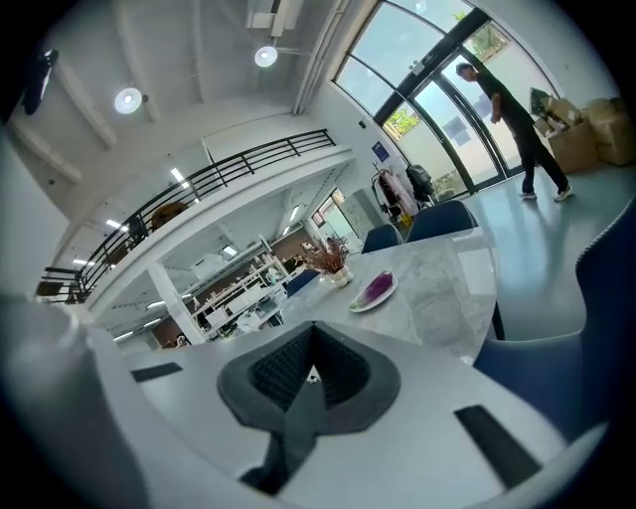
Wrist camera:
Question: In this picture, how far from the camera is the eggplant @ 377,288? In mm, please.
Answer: 450 millimetres.

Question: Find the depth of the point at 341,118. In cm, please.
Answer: 328.4 centimetres.

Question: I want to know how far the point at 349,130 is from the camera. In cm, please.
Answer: 336.9 centimetres.

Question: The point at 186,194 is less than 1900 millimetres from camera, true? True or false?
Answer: False.

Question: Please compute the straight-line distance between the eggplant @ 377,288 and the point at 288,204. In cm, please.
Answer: 435.2 centimetres.

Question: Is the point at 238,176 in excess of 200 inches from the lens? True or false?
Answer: False.

